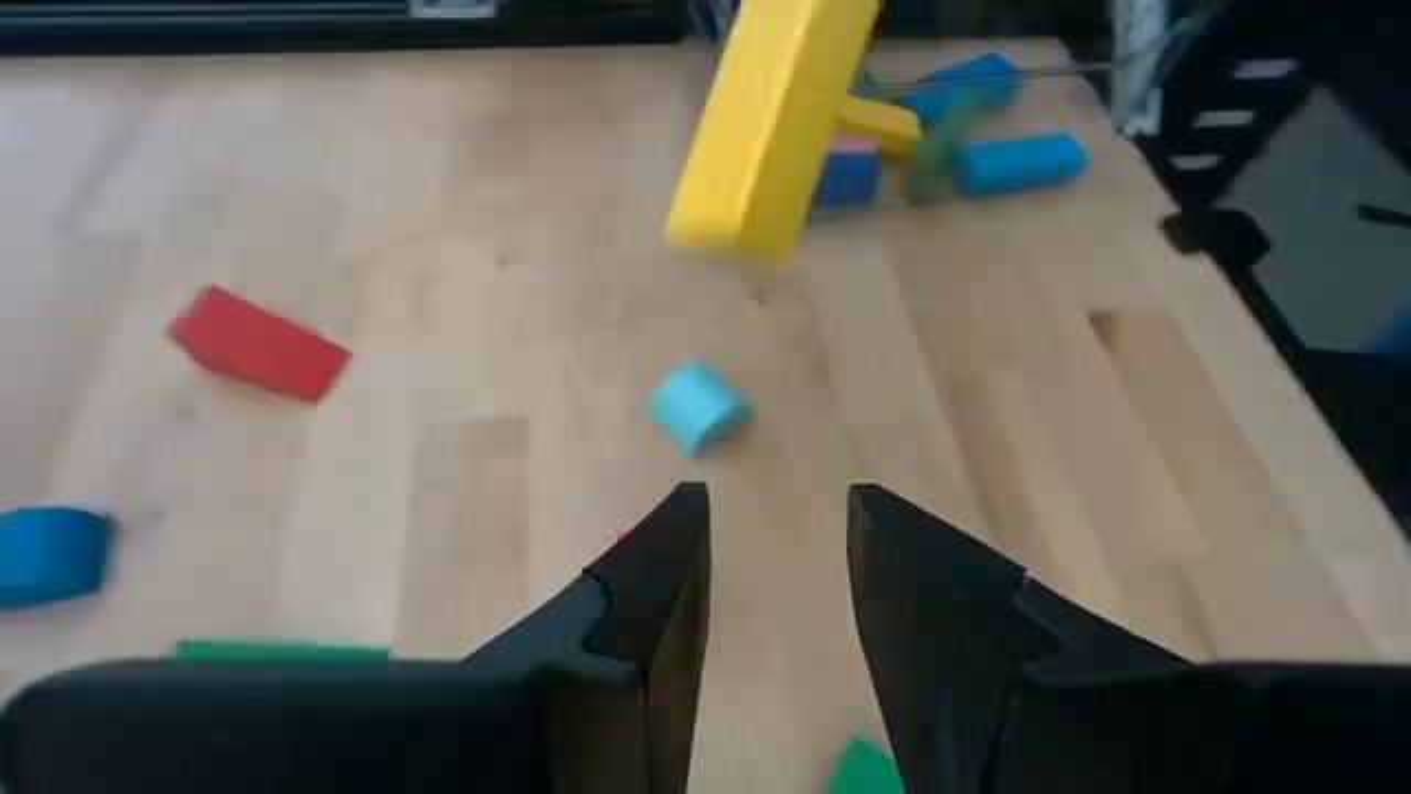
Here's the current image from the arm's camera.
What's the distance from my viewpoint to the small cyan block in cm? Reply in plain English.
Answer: From where the picture was taken, the small cyan block is about 30.2 cm away.
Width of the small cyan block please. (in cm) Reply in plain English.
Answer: Edge to edge, the small cyan block spans 3.7 cm.
